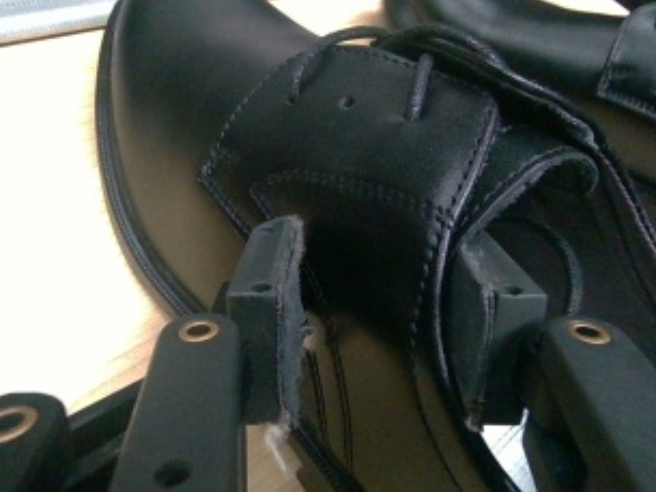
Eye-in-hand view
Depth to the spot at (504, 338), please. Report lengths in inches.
Looks like 3.0in.
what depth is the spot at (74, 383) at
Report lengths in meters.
It's 0.143m away.
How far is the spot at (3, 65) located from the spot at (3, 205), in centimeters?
Estimated: 7.8cm.
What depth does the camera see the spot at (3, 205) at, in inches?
It's roughly 6.6in from the lens.
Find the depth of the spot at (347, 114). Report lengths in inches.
It's 4.5in away.
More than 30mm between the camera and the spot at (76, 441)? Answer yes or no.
yes
